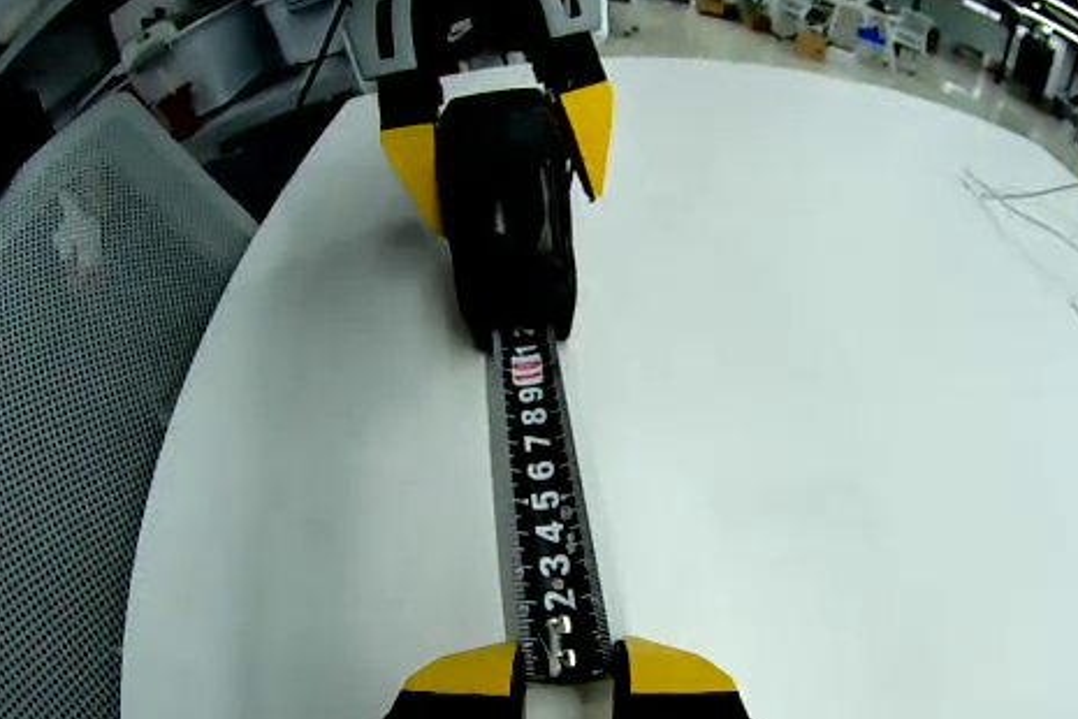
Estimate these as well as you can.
For the tape measure, the width is 2.4 cm.
The distance between the lens and the tape measure is 11.6 cm.
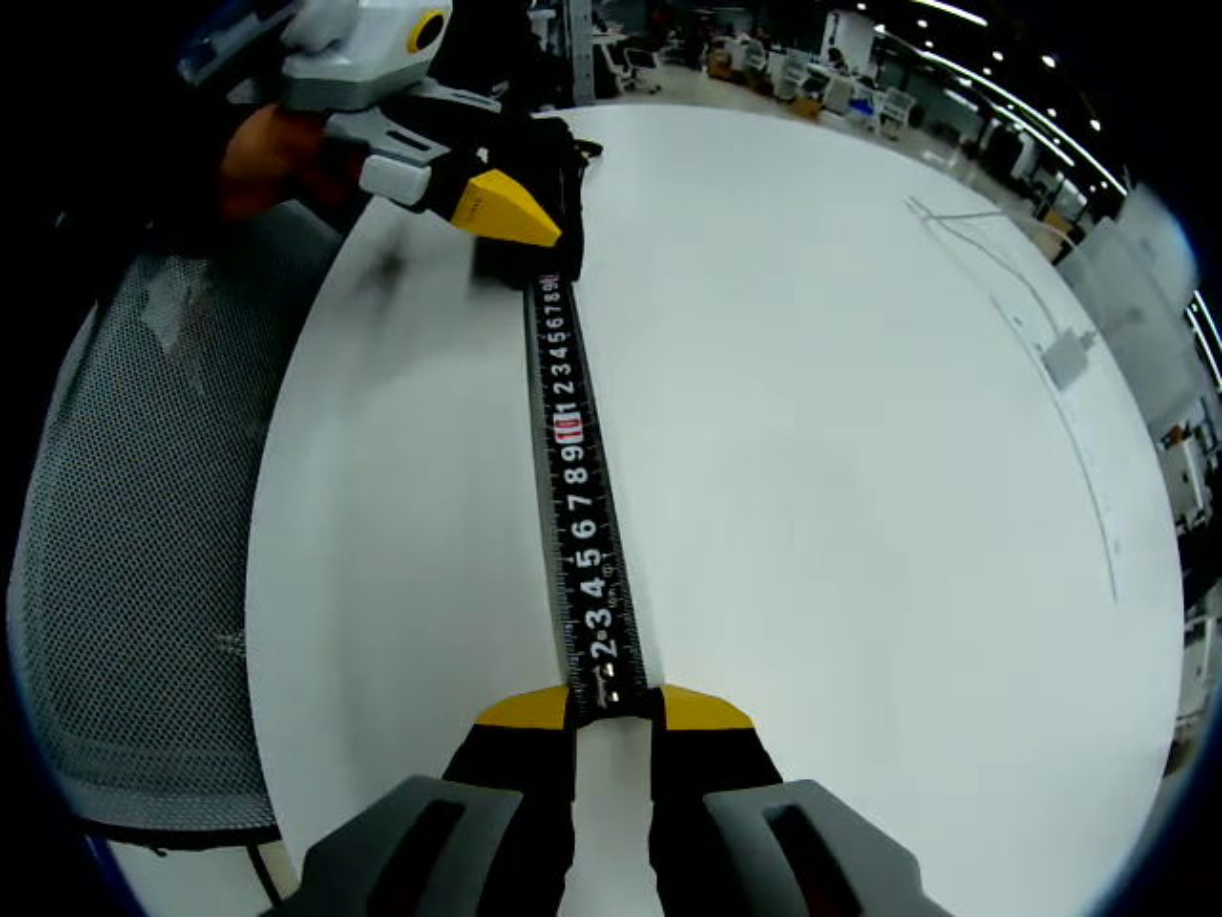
For the black tape measure, the width is 2.3 cm.
The distance between the lens and the black tape measure is 11.9 cm.
